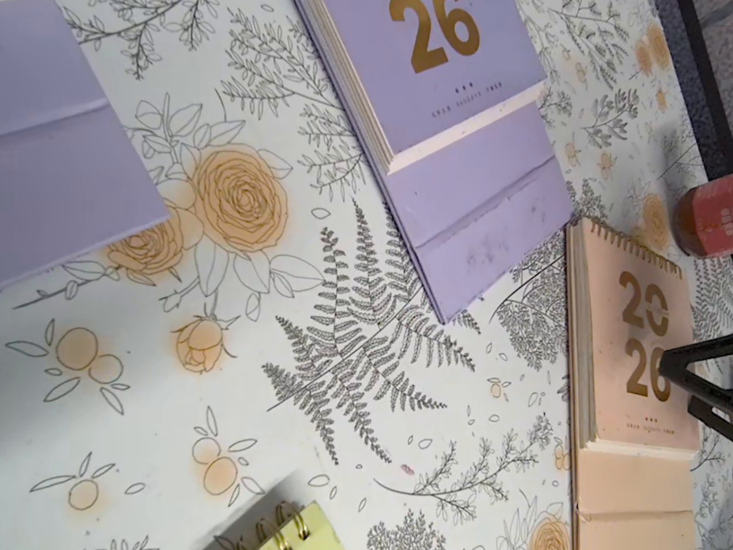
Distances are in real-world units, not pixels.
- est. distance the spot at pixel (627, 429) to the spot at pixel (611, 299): 0.079 metres
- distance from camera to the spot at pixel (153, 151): 0.207 metres
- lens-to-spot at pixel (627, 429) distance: 0.332 metres
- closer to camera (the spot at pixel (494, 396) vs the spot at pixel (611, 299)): The spot at pixel (494, 396)
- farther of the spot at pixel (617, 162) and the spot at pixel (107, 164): The spot at pixel (617, 162)
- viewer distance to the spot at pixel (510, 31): 0.345 metres
